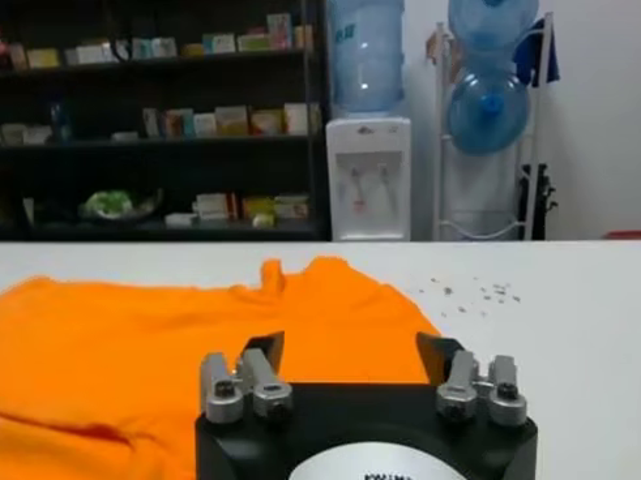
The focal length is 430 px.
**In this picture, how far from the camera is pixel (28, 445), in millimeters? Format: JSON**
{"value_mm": 295}

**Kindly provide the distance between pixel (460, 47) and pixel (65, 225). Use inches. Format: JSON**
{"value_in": 72.8}

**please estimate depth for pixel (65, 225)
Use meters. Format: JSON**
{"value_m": 2.010}

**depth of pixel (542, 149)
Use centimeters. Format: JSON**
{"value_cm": 174.1}

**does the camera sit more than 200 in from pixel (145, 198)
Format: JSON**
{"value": false}

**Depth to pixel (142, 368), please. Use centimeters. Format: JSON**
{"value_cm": 37.3}

